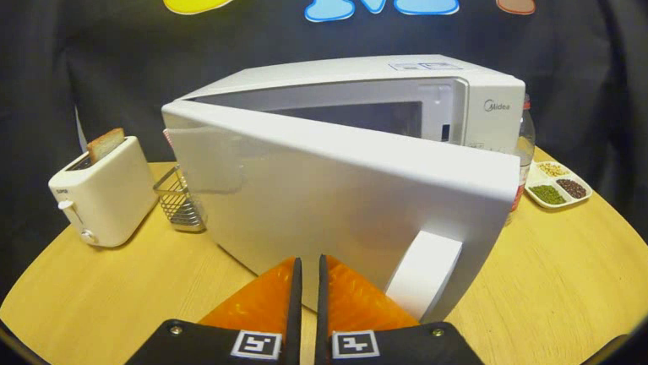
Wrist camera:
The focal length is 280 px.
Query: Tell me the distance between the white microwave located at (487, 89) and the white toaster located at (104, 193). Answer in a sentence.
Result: I'd say 0.568 m.
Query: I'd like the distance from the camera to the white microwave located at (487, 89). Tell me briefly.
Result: 0.231 m, roughly.
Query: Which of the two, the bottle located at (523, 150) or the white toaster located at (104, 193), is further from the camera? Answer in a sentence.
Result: The white toaster is further.
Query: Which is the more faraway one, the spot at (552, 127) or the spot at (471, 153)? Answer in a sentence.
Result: That would be the spot at (552, 127).
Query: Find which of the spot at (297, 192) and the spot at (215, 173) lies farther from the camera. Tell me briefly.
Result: The spot at (215, 173).
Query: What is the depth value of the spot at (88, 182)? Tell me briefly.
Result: Close to 0.319 m.
